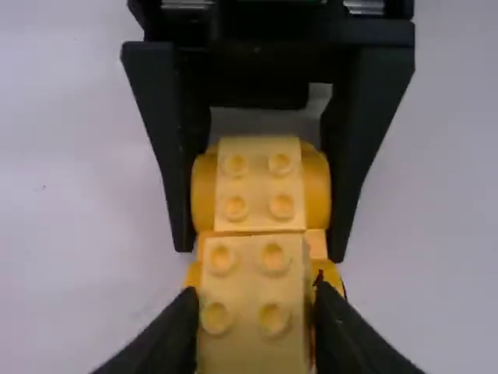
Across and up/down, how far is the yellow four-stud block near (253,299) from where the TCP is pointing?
0.1 centimeters left and 0.8 centimeters up
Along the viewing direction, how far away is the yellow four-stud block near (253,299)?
8.5 centimeters
